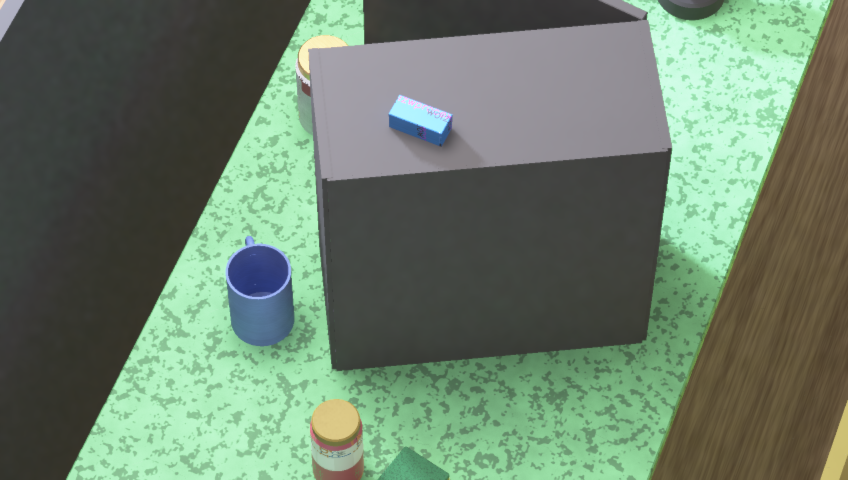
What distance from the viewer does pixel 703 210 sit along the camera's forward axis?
3560mm

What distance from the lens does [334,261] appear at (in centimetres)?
321.5

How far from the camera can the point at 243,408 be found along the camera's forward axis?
133.88 inches

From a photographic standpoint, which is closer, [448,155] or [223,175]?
[448,155]

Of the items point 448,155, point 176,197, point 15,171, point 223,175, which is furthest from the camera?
point 176,197

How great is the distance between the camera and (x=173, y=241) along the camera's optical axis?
4.037m

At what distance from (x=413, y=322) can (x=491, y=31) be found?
1.214ft

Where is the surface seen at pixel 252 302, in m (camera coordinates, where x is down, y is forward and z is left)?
(0.076, 3.361, 0.209)

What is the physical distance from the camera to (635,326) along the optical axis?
341.5cm

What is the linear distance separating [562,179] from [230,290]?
0.485 m

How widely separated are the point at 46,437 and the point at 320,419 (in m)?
0.636

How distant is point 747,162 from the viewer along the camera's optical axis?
3.601m

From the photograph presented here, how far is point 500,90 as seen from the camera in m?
3.140

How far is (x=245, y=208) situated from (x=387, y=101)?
483 mm

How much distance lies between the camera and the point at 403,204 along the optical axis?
3129 millimetres

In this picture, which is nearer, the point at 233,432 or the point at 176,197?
the point at 233,432

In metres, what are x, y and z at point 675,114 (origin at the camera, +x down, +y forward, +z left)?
(-0.166, 3.642, -0.333)
